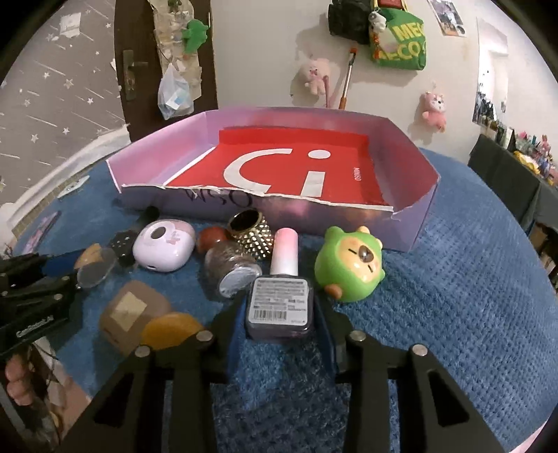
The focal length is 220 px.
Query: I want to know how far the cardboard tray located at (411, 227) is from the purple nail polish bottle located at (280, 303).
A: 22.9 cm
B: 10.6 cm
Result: B
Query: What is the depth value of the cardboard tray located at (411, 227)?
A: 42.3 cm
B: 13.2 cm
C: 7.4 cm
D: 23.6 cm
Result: B
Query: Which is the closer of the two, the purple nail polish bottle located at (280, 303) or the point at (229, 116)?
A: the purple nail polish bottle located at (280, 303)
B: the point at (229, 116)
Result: A
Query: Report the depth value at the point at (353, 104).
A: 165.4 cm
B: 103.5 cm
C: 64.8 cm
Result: B
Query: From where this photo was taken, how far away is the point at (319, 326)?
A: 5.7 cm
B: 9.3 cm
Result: B
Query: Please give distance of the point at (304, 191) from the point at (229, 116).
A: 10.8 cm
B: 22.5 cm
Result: B
